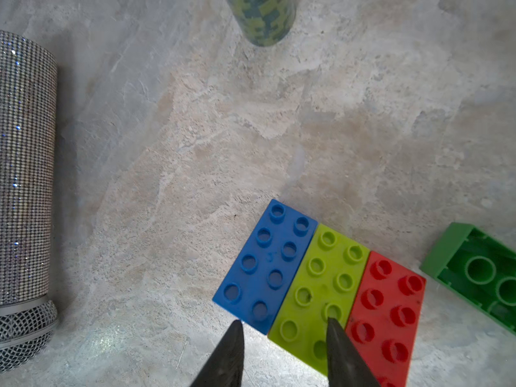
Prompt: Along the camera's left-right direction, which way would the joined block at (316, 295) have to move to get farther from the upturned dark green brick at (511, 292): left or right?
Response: left

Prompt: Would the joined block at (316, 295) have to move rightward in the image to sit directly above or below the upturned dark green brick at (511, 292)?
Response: yes

